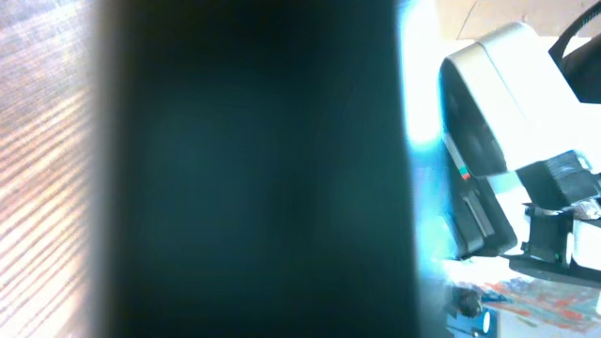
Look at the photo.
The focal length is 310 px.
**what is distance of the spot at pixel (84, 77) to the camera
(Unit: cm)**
21.0 centimetres

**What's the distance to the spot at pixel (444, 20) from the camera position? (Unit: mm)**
716 millimetres

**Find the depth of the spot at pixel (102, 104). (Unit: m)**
0.224 metres

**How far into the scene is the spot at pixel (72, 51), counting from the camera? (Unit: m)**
0.201 metres

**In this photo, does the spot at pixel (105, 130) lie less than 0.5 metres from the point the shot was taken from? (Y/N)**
Y

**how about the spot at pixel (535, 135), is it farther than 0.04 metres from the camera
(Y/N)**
Y

